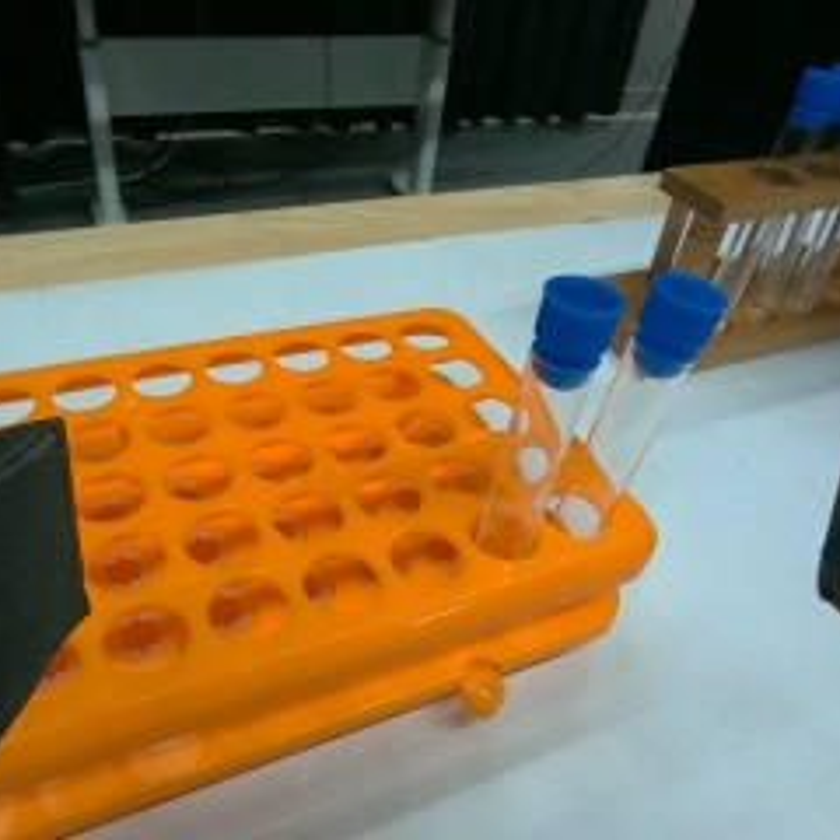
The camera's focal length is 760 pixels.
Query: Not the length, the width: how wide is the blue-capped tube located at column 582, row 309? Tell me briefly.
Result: For the blue-capped tube located at column 582, row 309, the width is 1.4cm.
